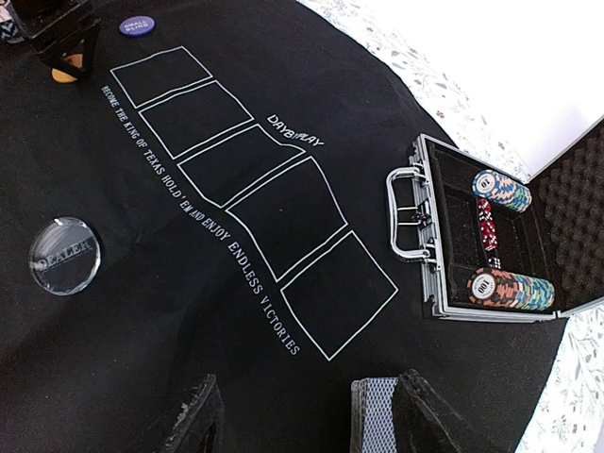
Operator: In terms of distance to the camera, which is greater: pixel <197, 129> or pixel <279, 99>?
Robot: pixel <279, 99>
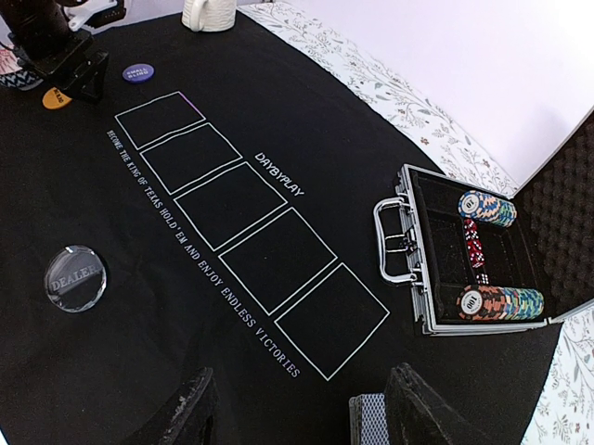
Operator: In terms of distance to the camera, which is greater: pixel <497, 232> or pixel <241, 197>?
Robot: pixel <497, 232>
